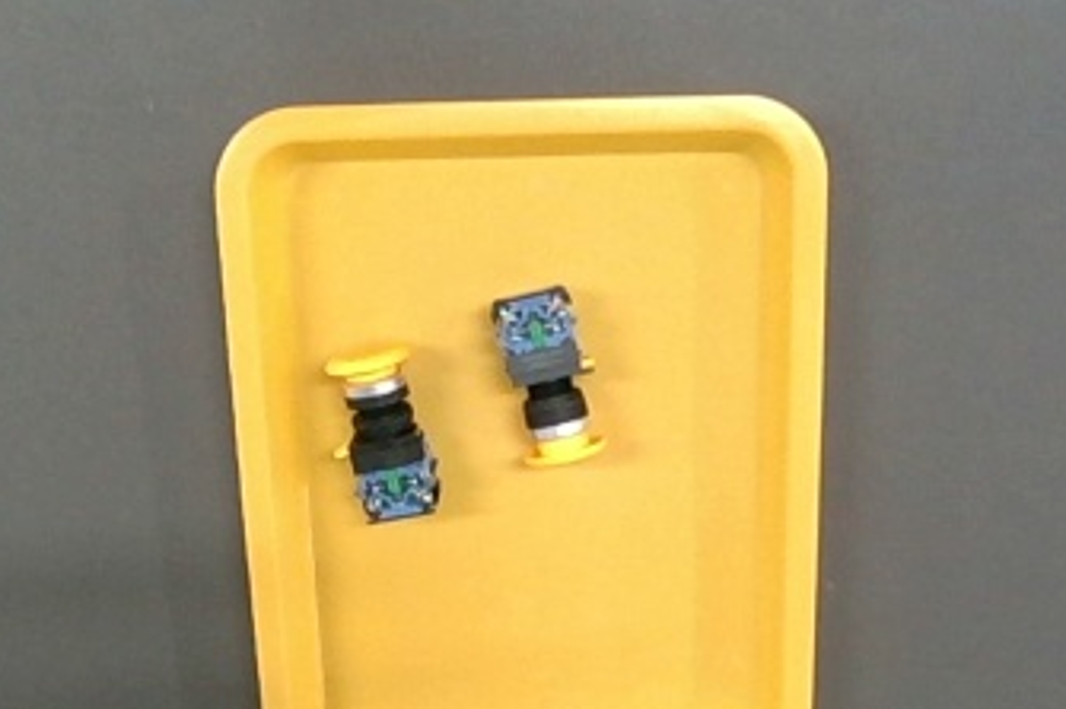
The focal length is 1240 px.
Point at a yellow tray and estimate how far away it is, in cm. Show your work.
Pixel: (587, 634)
Edges: (241, 461), (819, 445)
Apparent size = √((819 − 241)² + (461 − 445)²) = 578 px
True size ≈ 26.6 cm
Depth = focal length × true size ÷ apparent size = 1240 × 26.6 ÷ 578 = 57.1 cm
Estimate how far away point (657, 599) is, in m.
0.61
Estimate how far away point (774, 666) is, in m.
0.60
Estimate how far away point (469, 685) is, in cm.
62.3
